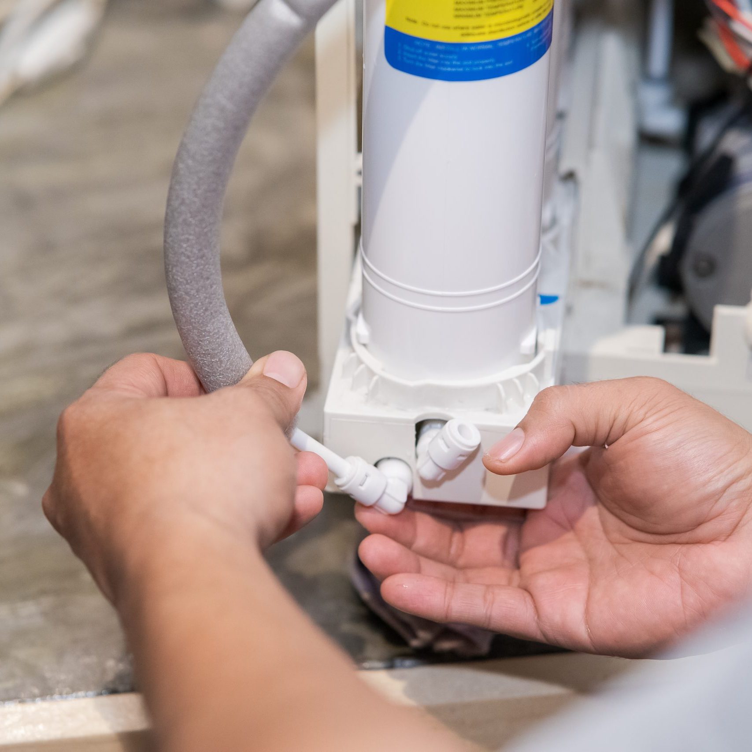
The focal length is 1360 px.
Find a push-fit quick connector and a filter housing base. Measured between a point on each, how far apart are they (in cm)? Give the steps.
Push-fit quick connector: at (364, 477), depth ≈ 50.3 cm
Filter housing base: at (403, 406), depth ≈ 51.0 cm
Gap in the image plane ≈ 3.0 cm
Depth gap = 51.0 - 50.3 = 0.7 cm
Straight-line distance = √(gap in the image plane² + depth gap²) = √(3.0² + 0.7²) = 3.1 cm
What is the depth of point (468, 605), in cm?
52.4
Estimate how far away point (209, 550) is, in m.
0.400
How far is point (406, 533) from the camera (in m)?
0.548
